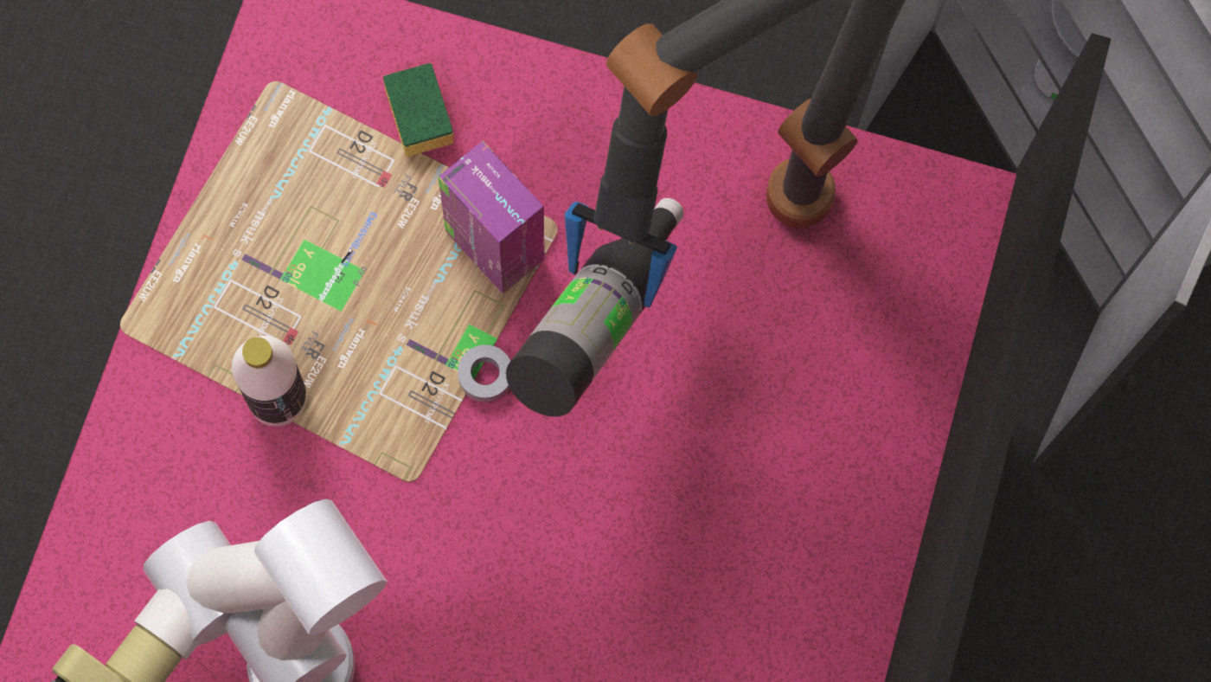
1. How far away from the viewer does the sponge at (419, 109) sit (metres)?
2.53
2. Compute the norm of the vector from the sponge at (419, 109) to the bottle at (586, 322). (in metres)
0.45
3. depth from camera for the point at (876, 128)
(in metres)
3.42
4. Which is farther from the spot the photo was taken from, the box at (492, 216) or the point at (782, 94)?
point at (782, 94)
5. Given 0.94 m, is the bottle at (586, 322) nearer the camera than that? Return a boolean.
False
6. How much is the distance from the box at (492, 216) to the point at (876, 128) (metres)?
1.21
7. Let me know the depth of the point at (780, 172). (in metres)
2.52
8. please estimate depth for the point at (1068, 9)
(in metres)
2.97
